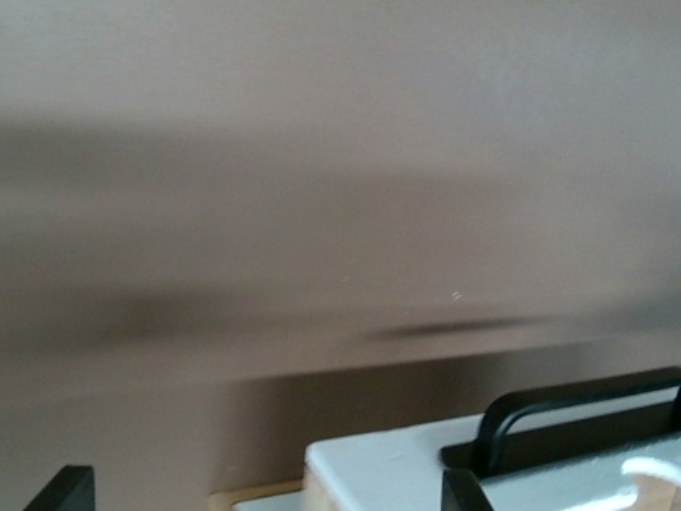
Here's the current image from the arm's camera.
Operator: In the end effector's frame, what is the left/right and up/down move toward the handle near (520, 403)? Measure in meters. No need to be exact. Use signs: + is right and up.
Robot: [0.12, -0.02]
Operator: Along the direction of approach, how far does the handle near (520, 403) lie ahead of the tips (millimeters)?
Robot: 126
